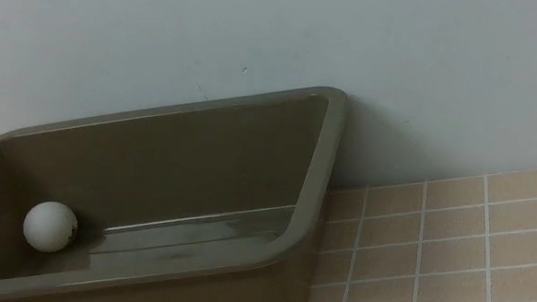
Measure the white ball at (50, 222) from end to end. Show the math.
Physical size ≈ 3.9 cm
Opposite edges: (50, 202), (50, 251)
Apparent size = 251 - 202 = 49 px
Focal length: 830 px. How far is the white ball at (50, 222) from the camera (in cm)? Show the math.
Distance = focal length * physical size / apparent size = 830 * 3.9 / 49 = 66.1 cm
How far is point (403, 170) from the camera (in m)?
0.68
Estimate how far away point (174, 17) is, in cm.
63.1
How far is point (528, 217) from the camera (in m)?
0.60
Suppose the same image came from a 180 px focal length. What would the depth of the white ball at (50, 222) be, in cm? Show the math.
Distance = focal length * physical size / apparent size = 180 * 3.9 / 49 = 14.3 cm
